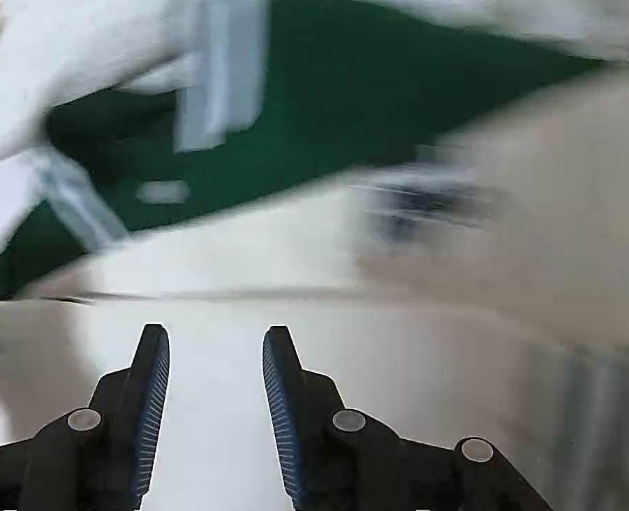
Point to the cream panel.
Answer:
(218,452)

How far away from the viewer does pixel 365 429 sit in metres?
0.078

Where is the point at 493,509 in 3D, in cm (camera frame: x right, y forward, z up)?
(3.4, 6.2, -4.4)

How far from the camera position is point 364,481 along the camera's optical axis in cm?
6.6

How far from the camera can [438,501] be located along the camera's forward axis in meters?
0.071

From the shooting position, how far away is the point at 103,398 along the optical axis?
0.270 ft

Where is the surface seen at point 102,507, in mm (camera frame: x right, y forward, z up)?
(-35, 61, -46)

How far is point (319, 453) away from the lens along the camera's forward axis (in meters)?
0.076

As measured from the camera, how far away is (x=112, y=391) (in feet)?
0.279

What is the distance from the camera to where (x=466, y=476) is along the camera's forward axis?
0.226 feet

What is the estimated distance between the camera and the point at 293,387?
91 mm
